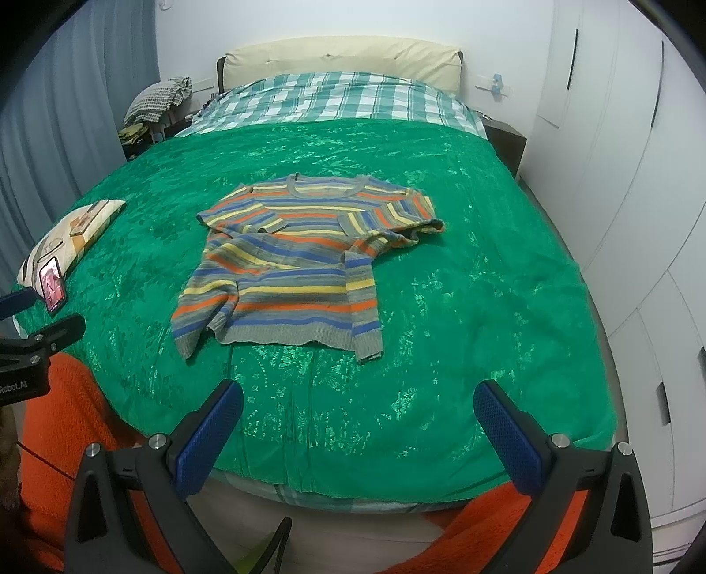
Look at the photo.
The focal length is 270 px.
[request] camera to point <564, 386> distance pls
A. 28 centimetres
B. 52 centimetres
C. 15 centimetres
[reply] A
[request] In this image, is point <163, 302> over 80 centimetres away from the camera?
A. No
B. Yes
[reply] A
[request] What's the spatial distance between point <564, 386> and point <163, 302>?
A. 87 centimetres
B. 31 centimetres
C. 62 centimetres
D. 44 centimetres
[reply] C
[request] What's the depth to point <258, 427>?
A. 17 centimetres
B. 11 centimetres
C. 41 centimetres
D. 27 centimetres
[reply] D
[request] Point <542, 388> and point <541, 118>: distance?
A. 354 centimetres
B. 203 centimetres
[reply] B
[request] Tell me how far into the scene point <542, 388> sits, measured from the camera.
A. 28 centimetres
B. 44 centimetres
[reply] A
